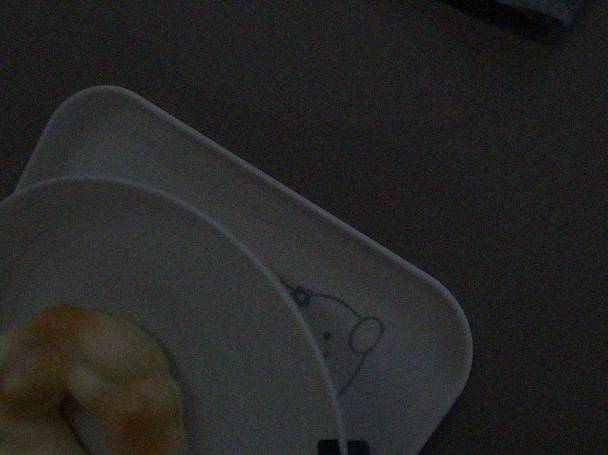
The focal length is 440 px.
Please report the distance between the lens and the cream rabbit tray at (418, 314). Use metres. 0.189
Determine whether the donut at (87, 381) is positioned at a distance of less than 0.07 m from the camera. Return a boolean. False
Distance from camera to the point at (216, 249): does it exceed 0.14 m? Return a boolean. True
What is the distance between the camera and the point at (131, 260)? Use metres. 0.188
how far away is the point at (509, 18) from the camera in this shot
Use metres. 0.179
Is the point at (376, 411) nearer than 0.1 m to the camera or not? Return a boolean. False
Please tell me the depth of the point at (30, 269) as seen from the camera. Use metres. 0.201
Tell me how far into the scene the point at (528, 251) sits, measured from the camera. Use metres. 0.181
